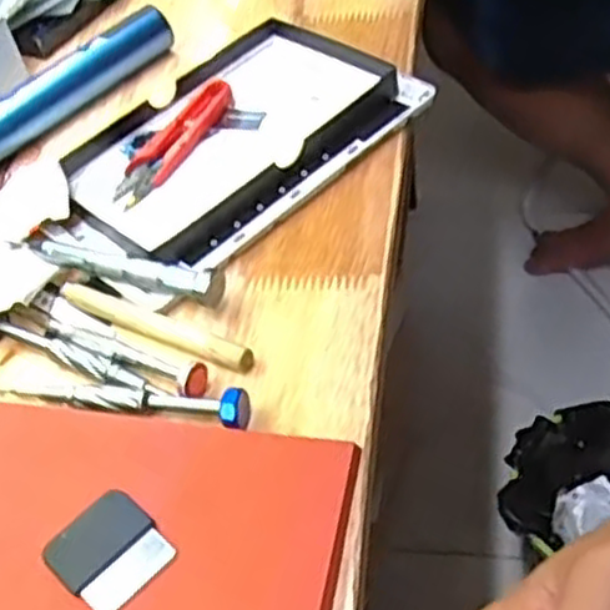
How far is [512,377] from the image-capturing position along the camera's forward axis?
1216 mm

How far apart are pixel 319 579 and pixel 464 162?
110.2 centimetres

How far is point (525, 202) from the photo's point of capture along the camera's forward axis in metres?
1.335

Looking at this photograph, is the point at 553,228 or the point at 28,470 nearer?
the point at 28,470

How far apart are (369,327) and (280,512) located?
0.101 metres

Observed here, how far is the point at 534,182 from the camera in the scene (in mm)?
1289

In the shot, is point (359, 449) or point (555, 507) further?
point (555, 507)

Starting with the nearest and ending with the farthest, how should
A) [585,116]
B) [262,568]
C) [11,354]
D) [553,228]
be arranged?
[262,568], [11,354], [585,116], [553,228]

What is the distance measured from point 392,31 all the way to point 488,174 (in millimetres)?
828

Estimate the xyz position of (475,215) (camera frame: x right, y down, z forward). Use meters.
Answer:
(0.260, -0.137, 1.396)

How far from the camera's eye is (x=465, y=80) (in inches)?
43.56

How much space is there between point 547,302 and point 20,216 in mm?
960

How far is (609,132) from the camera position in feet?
3.641

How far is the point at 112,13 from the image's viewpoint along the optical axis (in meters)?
0.614

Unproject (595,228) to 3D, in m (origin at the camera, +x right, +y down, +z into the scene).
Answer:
(0.389, -0.101, 1.234)

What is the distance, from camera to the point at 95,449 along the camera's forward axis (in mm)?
363

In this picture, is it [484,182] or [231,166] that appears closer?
[231,166]

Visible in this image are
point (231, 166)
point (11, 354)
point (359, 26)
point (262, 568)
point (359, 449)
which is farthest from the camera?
point (359, 26)

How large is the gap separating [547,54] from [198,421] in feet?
2.546

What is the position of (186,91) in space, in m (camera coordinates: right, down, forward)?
(-0.069, -0.123, 0.518)

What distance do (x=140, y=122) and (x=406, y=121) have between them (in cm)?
14.8

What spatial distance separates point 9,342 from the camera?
1.376 ft

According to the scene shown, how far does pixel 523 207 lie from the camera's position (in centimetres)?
134.6
